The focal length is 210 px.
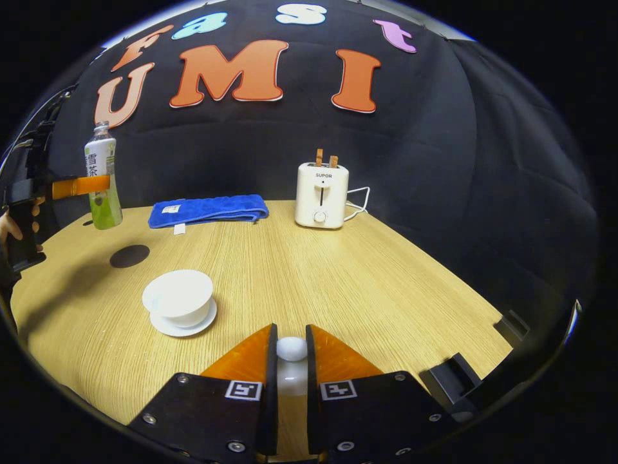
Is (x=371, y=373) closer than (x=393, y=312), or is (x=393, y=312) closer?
(x=371, y=373)

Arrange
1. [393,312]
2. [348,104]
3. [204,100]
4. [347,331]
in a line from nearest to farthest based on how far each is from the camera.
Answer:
[347,331]
[393,312]
[204,100]
[348,104]

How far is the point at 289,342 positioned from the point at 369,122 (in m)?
0.77

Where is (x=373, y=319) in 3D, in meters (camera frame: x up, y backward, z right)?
(-0.124, -0.233, 0.086)

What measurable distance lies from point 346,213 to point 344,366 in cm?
61.0

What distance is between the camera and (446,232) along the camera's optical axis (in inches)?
26.26

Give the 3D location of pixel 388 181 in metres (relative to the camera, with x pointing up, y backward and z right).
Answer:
(0.232, -0.774, 0.327)

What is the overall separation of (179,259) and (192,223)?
202mm

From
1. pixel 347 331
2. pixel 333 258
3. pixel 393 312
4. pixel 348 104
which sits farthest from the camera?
pixel 348 104

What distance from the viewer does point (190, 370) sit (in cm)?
13.0

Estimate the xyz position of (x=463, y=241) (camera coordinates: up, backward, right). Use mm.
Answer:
(-35, -617, 590)

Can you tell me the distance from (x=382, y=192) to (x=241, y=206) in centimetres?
55.7

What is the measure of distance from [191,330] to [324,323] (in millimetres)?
154

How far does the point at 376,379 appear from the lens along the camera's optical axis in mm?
66

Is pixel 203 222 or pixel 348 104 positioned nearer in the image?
pixel 203 222

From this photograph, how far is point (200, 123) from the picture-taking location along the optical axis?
505 millimetres

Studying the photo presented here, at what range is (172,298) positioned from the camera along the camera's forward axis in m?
0.19

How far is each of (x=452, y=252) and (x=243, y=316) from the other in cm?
78.1

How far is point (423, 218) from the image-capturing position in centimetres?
71.7

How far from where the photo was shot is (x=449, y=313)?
234 millimetres

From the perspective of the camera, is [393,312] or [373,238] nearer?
[393,312]

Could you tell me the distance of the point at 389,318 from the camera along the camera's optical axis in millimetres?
234

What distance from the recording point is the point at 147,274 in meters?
0.27
